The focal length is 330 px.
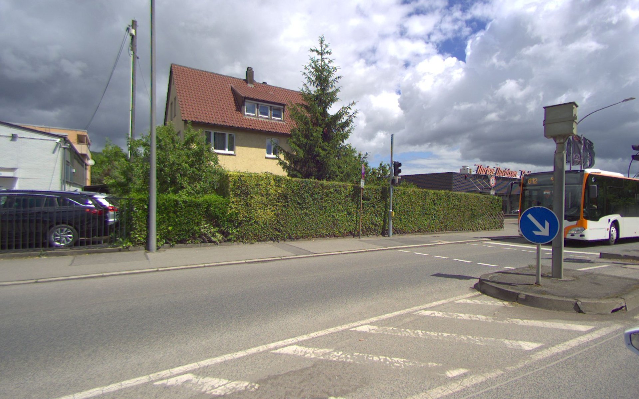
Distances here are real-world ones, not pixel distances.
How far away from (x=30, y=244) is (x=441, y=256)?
1100 centimetres

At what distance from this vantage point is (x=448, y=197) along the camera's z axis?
1674cm

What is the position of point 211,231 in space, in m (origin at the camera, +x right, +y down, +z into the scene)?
(-3.38, 0.88, 10.04)

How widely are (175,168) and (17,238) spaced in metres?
3.91

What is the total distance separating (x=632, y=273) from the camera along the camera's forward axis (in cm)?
708

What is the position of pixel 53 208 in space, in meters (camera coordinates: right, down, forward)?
(-7.09, 0.18, 8.66)

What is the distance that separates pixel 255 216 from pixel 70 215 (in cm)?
485

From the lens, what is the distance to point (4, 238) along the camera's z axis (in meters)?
8.08

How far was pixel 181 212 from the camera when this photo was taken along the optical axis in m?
9.45

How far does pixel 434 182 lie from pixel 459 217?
1484 centimetres

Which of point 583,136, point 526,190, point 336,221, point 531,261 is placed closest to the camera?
point 531,261

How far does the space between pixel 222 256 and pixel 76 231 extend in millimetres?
4055

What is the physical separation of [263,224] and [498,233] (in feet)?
38.9

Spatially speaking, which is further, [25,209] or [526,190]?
[526,190]

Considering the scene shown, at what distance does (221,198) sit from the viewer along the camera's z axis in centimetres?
1014

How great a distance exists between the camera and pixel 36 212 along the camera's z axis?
7958 millimetres

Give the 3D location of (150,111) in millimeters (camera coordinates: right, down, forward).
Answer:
(-4621, -2344, 8814)

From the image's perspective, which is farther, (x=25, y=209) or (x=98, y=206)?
(x=98, y=206)

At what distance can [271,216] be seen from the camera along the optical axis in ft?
36.3

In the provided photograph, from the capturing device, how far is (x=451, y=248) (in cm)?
1082

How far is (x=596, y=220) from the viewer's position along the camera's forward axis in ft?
42.7

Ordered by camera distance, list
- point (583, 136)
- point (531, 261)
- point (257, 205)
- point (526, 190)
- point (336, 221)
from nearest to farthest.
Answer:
1. point (531, 261)
2. point (257, 205)
3. point (336, 221)
4. point (526, 190)
5. point (583, 136)
